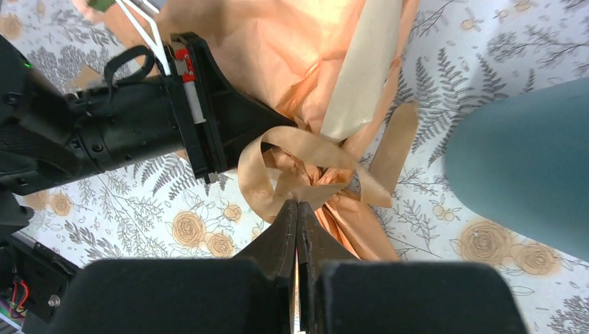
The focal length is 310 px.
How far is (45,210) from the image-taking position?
0.379m

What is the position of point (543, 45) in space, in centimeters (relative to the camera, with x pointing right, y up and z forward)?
(20.1, 9.8, 24.2)

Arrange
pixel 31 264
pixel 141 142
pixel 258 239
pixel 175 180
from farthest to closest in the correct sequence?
1. pixel 31 264
2. pixel 175 180
3. pixel 141 142
4. pixel 258 239

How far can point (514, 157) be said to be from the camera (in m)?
0.150

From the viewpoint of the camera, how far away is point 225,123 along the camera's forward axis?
238 mm

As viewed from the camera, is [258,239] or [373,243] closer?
[258,239]

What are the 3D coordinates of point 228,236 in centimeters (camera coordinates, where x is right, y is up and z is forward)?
(-6.9, -7.3, 32.1)

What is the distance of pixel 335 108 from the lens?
0.674 ft

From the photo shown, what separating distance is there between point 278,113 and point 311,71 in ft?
0.145

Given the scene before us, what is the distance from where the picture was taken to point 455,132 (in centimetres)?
24.6

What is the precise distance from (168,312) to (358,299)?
0.019m

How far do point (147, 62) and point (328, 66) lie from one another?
0.408ft

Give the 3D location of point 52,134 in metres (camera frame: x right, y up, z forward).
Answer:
(-0.124, 0.017, 0.158)

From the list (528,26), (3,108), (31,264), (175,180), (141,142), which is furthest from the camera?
(31,264)

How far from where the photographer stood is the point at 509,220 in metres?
0.175

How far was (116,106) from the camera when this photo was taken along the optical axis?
0.196m

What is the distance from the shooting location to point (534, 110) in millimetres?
149

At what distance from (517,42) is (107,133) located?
31.7cm

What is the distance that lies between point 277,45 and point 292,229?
184mm

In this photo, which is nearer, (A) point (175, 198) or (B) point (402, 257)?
(B) point (402, 257)

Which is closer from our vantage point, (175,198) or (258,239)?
(258,239)

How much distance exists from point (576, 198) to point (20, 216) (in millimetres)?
295

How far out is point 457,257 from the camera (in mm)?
268
